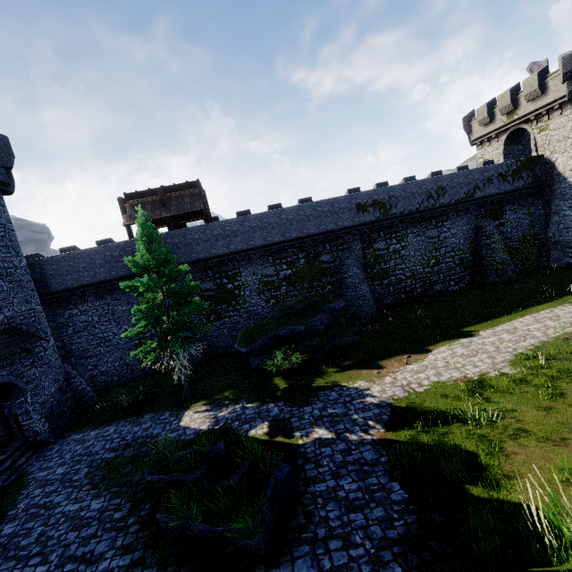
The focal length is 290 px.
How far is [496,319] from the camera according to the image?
17797mm

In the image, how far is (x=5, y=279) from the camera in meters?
15.3

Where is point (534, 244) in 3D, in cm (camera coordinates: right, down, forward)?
(2384, -398, 2739)

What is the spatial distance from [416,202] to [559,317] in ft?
42.9

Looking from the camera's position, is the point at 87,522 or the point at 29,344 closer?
the point at 87,522

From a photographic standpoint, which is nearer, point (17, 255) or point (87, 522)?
point (87, 522)

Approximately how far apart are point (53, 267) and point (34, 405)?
10.3m

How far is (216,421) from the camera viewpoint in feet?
43.4

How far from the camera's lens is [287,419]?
12086mm

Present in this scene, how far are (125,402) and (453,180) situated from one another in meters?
29.9

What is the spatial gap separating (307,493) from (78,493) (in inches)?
354

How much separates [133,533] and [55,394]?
487 inches

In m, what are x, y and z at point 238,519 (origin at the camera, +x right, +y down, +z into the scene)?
(-1.18, 5.75, 7.04)

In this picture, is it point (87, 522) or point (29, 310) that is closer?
point (87, 522)

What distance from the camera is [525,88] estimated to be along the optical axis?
993 inches

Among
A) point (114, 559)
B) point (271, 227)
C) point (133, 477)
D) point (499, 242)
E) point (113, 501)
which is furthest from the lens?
point (499, 242)

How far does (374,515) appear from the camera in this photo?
712cm

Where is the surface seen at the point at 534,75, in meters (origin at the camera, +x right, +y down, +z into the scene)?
(21.15, -17.95, 24.39)

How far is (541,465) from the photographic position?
745 cm

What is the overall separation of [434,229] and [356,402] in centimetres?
1964

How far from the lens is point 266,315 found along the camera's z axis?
79.2ft

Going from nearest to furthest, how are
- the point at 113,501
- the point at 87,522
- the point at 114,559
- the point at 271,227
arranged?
the point at 114,559 → the point at 87,522 → the point at 113,501 → the point at 271,227

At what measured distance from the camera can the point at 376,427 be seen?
10.6 meters
